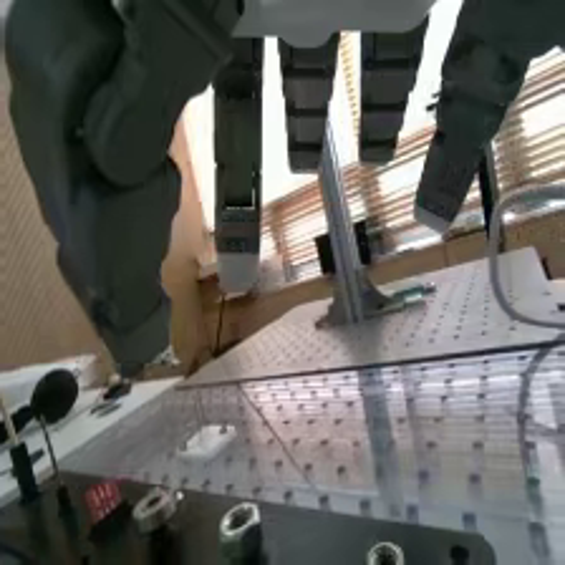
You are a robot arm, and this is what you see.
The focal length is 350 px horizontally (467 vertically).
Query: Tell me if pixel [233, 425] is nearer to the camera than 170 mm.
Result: No
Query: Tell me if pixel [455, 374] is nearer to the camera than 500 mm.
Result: Yes
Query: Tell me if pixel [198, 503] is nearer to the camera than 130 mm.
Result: No
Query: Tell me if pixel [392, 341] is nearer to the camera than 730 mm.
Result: Yes
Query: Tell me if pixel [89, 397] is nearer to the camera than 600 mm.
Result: No
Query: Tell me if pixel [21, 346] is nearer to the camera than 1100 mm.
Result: No
